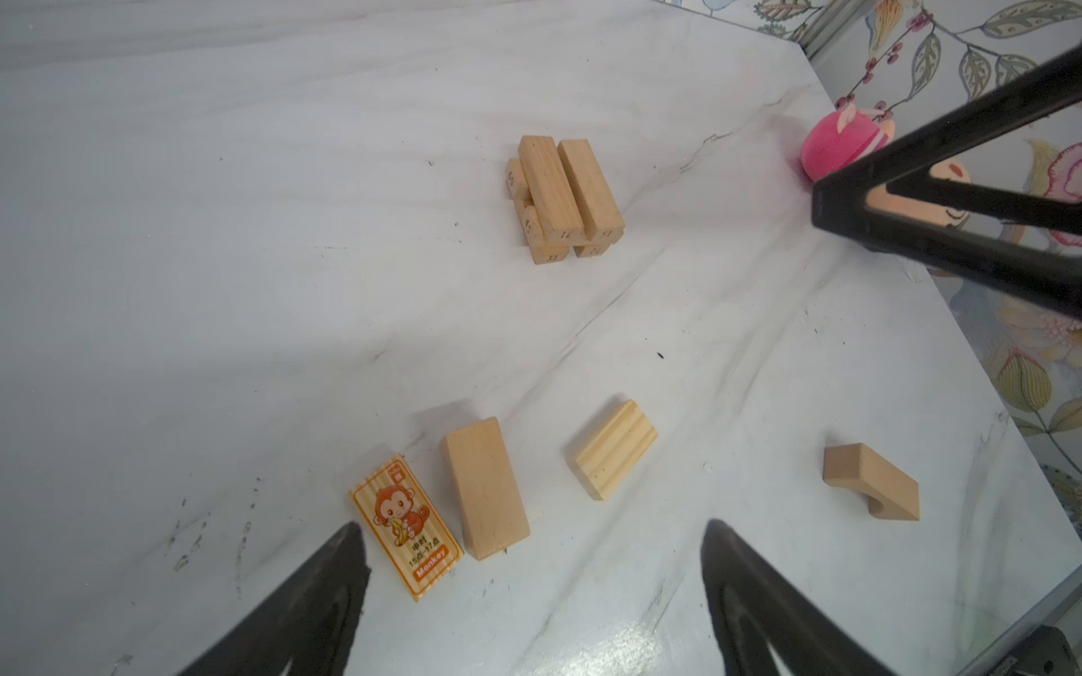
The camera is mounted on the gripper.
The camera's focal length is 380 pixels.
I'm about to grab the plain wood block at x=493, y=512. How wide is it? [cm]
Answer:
That'd be about 2.9 centimetres.
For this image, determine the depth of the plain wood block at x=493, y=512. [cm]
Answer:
Its depth is about 19.3 centimetres.
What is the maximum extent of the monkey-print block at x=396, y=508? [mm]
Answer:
My estimate is 58 millimetres.
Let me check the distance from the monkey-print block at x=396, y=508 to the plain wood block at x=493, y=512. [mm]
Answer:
They're about 49 millimetres apart.
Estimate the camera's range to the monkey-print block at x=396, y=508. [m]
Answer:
About 0.192 metres.
